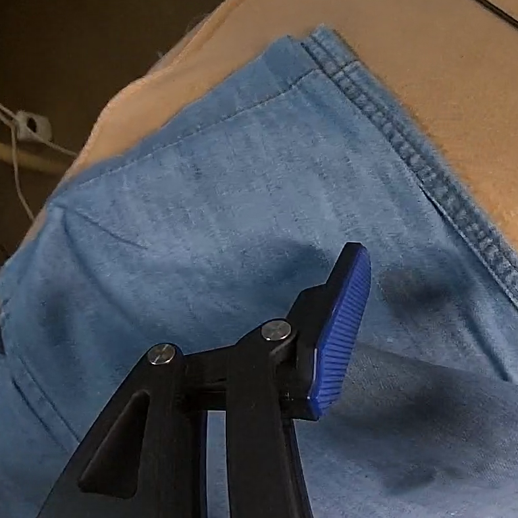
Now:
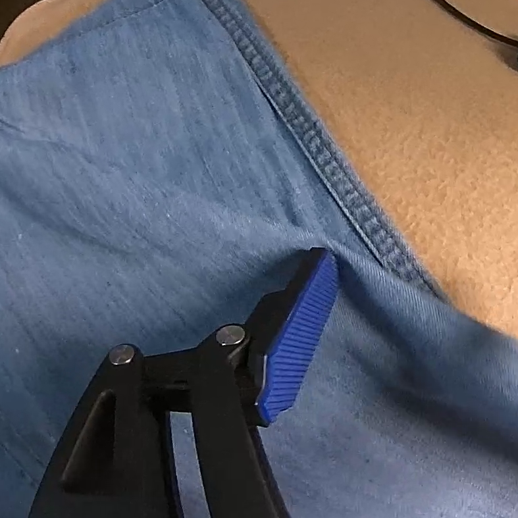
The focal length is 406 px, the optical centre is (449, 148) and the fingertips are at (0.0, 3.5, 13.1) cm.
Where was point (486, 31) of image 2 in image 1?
out of view
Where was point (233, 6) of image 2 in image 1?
[376, 95]
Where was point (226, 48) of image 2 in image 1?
[380, 149]
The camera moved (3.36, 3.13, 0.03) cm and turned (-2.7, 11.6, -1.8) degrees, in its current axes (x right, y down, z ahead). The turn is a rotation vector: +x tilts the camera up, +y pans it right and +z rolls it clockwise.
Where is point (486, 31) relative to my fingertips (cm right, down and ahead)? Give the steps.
In image 1: out of view, so can't triangulate
Depth ≈ 19.4 cm
Right of the camera ≈ 1.9 cm
Down from the camera ≈ -5.8 cm
Offset = (right, down, depth) − fingertips = (1.9, -5.8, 19.4) − (0.0, 3.5, 13.1) = (1.9, -9.3, 6.3) cm
Between the fingers? no
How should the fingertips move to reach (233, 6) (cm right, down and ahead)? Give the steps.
In image 1: (376, 95)
Lens distortion: too large to triangulate
Depth ≈ 14.9 cm
Right of the camera ≈ -9.3 cm
Down from the camera ≈ -6.1 cm
Offset = (right, down, depth) − fingertips = (-9.3, -6.1, 14.9) − (0.0, 3.5, 13.1) = (-9.3, -9.6, 1.8) cm
Between the fingers? no
